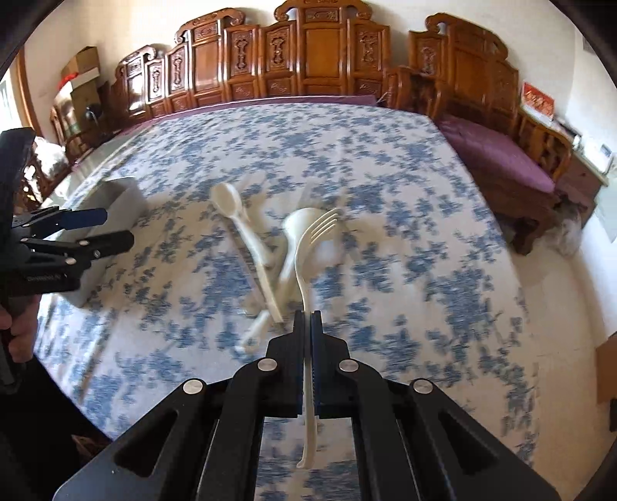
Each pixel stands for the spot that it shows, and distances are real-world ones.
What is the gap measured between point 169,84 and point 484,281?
1.873m

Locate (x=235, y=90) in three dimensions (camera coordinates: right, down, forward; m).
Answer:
(-0.420, -0.997, 1.093)

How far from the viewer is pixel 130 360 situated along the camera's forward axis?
0.167 meters

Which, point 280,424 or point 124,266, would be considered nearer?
point 280,424

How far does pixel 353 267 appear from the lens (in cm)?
22.4

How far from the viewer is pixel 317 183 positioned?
12.32 inches

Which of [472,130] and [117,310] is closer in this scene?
[117,310]

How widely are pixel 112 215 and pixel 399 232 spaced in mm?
369

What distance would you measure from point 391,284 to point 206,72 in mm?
1591

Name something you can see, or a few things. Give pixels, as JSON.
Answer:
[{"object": "grey box", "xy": [115, 196]}]

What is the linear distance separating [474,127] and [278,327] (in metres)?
1.209

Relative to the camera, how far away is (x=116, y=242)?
0.460ft

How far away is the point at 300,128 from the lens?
1.472 feet

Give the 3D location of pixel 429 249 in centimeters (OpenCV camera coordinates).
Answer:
(13.2, -1.1, 23.4)

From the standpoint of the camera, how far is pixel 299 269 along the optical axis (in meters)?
0.201

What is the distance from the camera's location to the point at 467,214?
0.880ft

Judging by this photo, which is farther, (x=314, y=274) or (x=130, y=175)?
(x=130, y=175)

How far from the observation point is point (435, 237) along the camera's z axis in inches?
9.60
